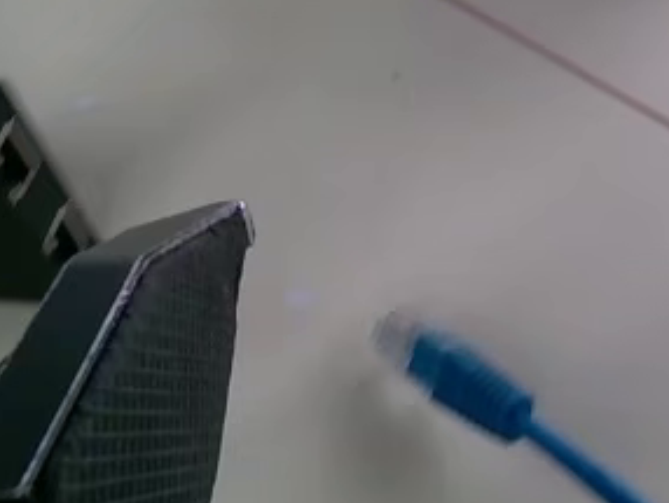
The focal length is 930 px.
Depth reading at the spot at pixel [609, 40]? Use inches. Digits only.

10.8

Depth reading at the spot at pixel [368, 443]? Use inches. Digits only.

7.7

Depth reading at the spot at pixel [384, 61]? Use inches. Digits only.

11.1

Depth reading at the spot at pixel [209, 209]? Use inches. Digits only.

3.9

